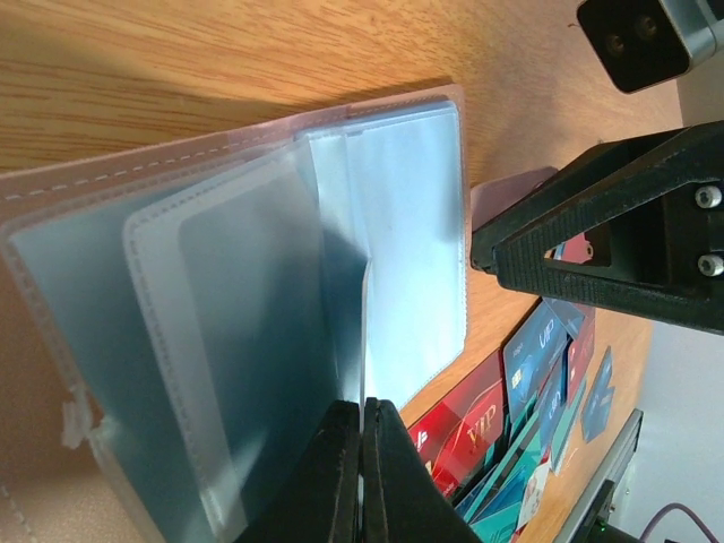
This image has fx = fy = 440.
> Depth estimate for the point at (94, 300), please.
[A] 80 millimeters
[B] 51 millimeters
[A] 80 millimeters
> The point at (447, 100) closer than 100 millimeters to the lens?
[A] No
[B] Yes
[A] No
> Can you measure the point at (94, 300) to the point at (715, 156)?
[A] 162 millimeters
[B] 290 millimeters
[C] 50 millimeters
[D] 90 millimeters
[A] 162 millimeters
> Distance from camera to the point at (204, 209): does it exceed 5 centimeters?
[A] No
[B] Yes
[B] Yes
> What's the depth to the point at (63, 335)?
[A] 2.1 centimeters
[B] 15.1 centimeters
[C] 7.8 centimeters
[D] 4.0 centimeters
[C] 7.8 centimeters
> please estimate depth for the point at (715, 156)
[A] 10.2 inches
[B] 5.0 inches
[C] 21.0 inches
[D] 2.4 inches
[B] 5.0 inches
